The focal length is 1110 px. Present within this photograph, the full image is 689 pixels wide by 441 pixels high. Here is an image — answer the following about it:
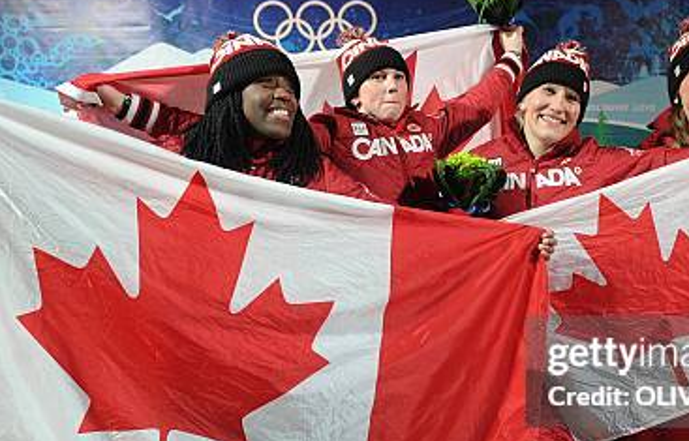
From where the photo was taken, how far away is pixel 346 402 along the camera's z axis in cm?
219

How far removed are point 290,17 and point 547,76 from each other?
77.8 inches

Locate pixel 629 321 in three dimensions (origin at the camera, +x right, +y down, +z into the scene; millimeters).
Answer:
(640, 227, 2448)

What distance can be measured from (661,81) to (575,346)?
229 centimetres

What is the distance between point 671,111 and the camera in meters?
2.89

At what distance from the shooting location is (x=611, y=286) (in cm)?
247

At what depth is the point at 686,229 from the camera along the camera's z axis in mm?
2477

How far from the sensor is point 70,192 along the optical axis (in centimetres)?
223

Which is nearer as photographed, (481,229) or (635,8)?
(481,229)

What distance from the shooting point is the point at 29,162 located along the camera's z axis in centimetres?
222

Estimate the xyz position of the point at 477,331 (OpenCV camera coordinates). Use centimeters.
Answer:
(27, 22, 219)

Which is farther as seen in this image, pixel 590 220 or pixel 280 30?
pixel 280 30

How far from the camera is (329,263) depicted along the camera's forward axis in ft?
7.33

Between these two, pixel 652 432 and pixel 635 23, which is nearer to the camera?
pixel 652 432

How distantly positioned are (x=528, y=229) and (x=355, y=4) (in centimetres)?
240

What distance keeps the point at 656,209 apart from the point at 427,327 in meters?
0.65

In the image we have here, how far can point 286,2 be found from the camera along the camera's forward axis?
4.43 meters

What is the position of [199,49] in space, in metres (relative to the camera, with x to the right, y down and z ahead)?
(-0.57, -0.68, 4.49)

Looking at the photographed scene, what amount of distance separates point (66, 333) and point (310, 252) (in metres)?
0.49

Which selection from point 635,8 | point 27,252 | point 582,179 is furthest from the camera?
point 635,8

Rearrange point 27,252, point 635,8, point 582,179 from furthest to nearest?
point 635,8, point 582,179, point 27,252

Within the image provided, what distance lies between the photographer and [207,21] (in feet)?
14.6

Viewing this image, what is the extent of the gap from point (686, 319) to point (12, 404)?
1438 mm
